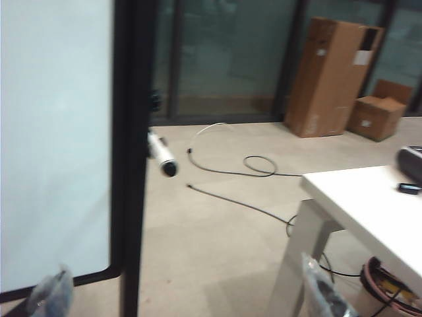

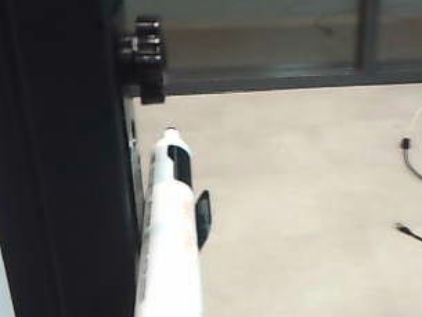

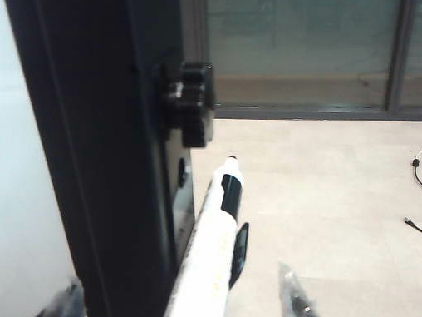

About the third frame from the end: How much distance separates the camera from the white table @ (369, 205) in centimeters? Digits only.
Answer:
45.9
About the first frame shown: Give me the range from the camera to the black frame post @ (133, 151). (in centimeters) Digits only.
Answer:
30.3
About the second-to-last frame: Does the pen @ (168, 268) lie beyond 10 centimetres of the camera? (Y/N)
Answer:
Y
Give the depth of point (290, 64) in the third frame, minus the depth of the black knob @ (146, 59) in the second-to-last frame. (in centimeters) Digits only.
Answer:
187.0
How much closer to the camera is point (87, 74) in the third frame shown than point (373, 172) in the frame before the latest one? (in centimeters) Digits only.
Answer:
171.3
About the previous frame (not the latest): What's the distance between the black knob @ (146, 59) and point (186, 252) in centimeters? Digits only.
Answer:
5.0
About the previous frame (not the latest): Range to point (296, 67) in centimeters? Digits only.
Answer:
224.5
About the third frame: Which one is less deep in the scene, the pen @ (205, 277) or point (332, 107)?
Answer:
pen @ (205, 277)
